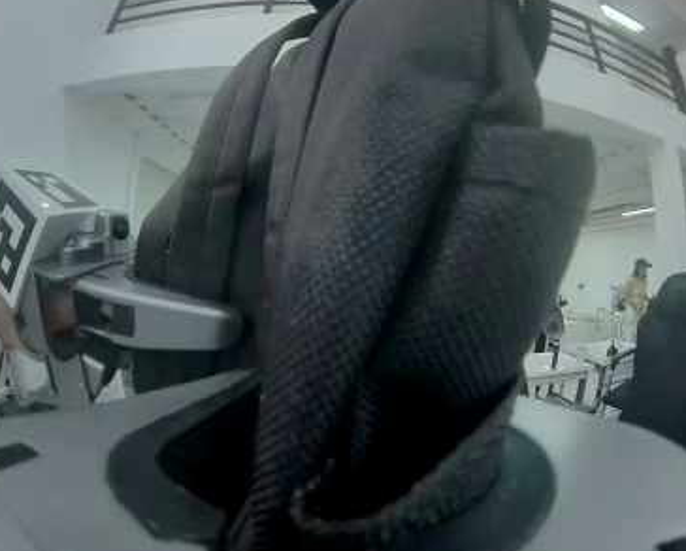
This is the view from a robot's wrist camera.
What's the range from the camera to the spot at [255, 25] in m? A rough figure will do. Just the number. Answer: 1.4
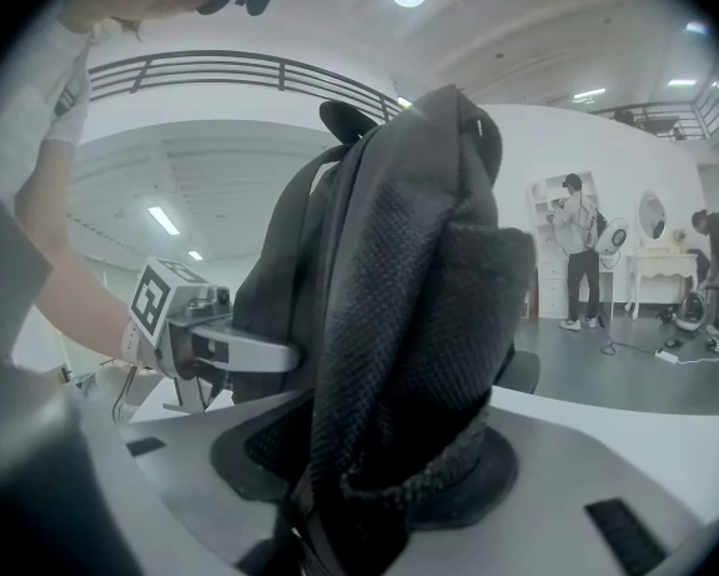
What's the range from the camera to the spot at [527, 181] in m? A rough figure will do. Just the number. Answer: 2.0
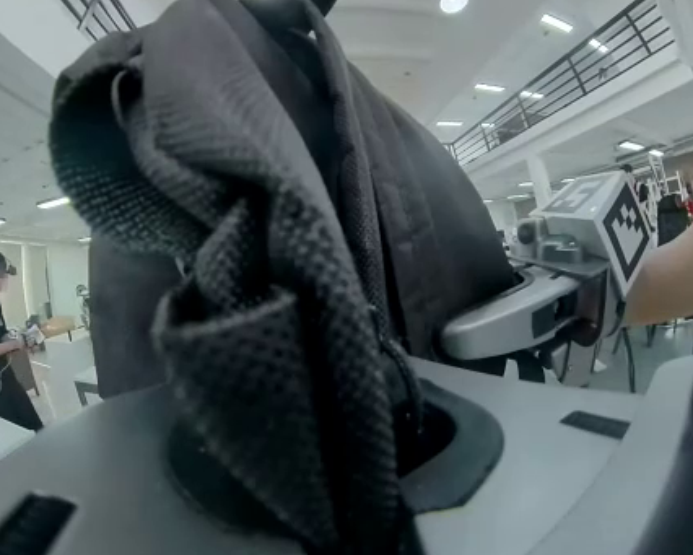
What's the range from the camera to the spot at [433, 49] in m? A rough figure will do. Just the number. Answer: 4.1
